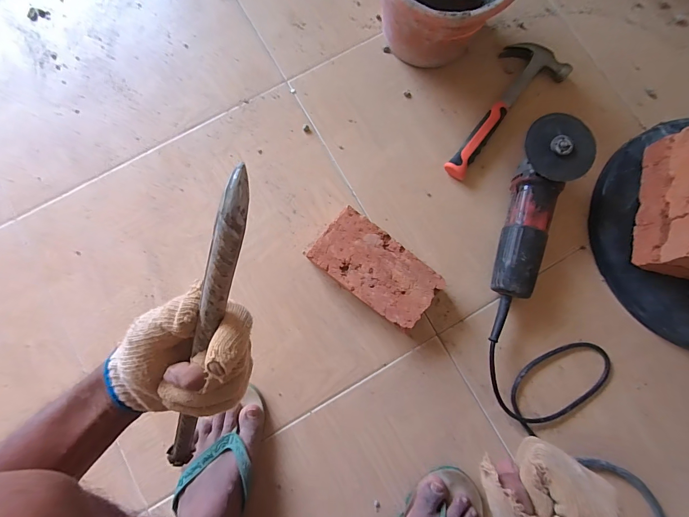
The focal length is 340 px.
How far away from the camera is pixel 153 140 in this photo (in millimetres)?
587

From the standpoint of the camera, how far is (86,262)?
1.798 ft

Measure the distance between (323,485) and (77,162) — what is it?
2.158ft

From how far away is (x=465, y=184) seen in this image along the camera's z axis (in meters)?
0.564

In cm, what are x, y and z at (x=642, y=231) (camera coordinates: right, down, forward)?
(43.8, -4.0, 50.0)

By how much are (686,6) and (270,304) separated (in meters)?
0.898

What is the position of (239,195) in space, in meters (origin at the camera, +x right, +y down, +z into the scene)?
(-0.052, -0.031, 0.168)

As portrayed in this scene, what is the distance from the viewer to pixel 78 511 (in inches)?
6.66

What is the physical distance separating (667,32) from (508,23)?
0.910 ft

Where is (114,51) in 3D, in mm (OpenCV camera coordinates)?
(-406, -367, 603)

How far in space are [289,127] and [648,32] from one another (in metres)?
0.659

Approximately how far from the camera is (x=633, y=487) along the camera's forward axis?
0.506 m

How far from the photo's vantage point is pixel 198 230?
1.800 feet

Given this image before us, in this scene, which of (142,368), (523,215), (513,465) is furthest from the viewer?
(523,215)

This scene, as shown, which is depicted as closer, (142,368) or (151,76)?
(142,368)

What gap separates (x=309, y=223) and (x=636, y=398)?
0.571 metres

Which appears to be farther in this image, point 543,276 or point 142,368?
point 543,276

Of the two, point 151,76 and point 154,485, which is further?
point 151,76

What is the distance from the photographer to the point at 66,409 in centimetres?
26.9

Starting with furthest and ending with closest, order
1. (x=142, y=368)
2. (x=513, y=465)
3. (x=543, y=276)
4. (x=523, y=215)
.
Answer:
(x=543, y=276)
(x=523, y=215)
(x=513, y=465)
(x=142, y=368)

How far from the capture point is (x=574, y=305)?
21.62 inches

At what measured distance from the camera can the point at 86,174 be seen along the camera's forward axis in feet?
1.902

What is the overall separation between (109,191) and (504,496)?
0.667 m
